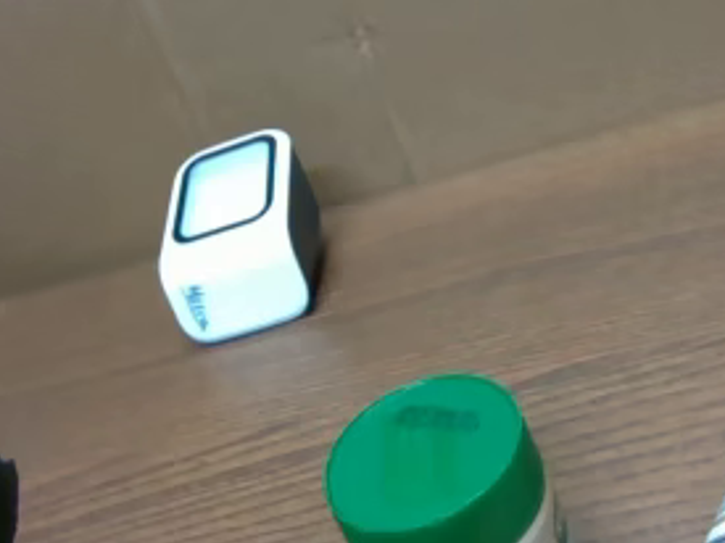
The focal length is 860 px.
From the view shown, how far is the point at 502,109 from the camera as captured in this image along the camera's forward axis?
61.0 cm

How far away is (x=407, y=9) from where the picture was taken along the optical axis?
583 mm

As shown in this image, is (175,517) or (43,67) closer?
(175,517)

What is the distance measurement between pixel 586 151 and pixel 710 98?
9.3cm

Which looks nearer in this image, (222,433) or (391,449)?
(391,449)

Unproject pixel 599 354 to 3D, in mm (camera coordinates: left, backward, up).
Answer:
(-112, -400, -39)

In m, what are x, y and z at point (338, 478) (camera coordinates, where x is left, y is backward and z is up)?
(0.007, -0.273, -0.063)

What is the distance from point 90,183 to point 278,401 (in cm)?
33.9

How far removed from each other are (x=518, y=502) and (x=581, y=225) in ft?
0.940

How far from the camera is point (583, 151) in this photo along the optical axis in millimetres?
590

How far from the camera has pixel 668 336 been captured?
0.391 meters

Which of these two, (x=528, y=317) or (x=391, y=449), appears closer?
(x=391, y=449)

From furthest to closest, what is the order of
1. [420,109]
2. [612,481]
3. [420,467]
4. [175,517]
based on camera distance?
[420,109], [175,517], [612,481], [420,467]

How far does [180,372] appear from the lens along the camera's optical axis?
546 mm

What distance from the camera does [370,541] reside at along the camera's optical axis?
9.88 inches

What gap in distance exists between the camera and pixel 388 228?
1.998ft

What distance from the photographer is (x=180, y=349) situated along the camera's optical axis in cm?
57.5

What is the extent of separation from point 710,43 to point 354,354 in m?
0.318

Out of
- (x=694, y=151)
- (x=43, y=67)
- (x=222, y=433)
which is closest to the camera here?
(x=222, y=433)

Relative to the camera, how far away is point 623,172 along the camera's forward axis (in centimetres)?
54.0

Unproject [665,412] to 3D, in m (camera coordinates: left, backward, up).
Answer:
(-0.126, -0.353, -0.058)

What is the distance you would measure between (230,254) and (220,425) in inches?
4.14

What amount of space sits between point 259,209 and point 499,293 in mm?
162
